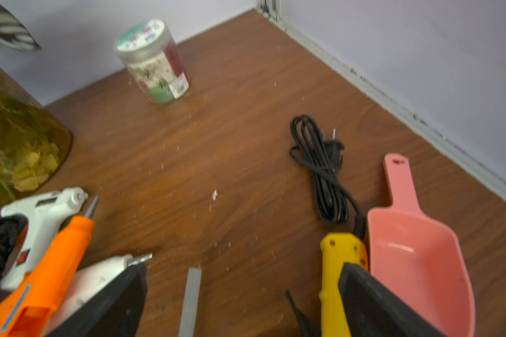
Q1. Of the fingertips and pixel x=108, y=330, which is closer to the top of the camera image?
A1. The fingertips are closer to the top edge than pixel x=108, y=330.

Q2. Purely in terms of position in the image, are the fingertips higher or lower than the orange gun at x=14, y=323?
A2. In the image, the fingertips appear higher than the orange gun at x=14, y=323.

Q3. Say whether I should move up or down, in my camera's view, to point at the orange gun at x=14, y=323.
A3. In the picture, down.

